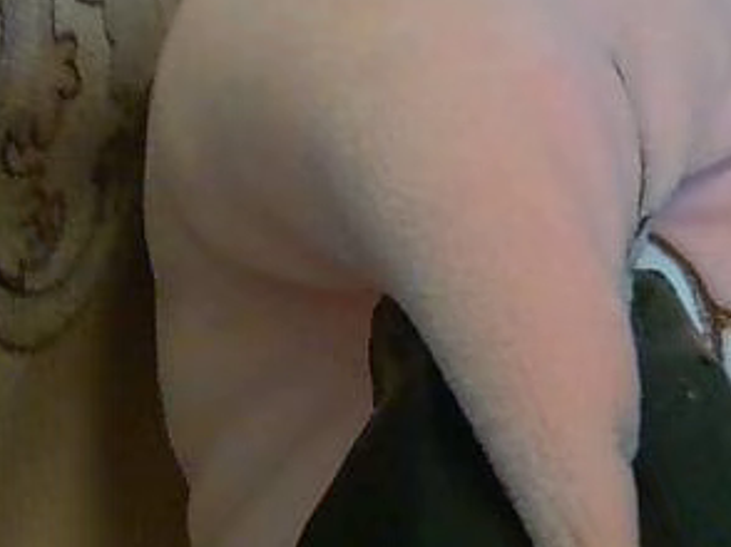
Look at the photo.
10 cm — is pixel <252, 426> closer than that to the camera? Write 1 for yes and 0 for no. 0
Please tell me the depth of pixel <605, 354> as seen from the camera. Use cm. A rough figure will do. 7 cm
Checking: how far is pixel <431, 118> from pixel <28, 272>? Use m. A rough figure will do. 0.10 m
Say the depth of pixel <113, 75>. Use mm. 169 mm
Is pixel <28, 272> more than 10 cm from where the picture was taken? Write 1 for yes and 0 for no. 1
